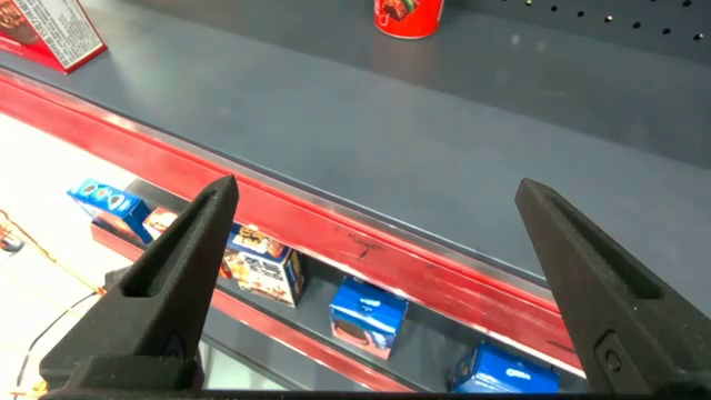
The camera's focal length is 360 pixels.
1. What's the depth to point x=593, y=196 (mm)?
292
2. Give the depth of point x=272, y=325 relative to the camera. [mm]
605
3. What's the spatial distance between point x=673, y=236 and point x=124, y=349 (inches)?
14.2
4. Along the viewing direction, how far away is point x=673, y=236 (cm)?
27.6
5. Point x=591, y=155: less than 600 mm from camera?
yes
